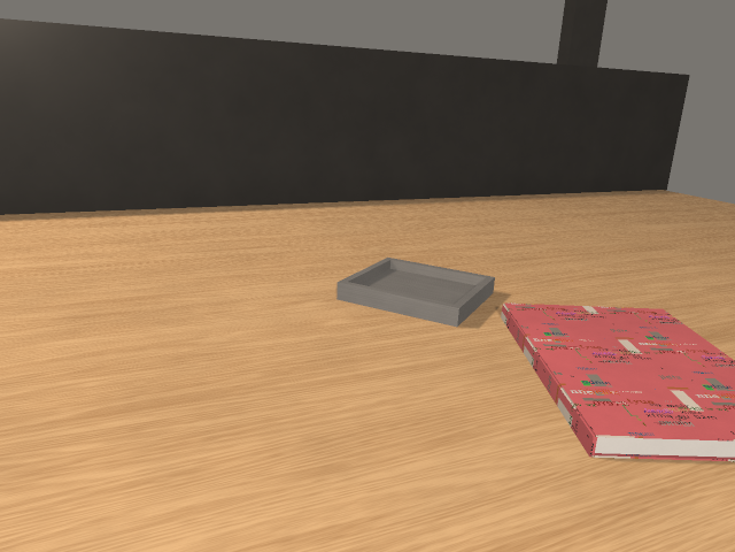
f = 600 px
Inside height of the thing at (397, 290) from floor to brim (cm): 0.9
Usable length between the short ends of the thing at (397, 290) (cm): 9.0
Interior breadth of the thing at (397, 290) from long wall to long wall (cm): 8.0
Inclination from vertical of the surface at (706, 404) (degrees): 90
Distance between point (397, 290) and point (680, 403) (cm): 23.0
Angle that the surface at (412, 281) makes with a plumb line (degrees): 90
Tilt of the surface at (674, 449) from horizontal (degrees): 89
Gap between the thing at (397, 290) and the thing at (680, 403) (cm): 2.2
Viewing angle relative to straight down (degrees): 73
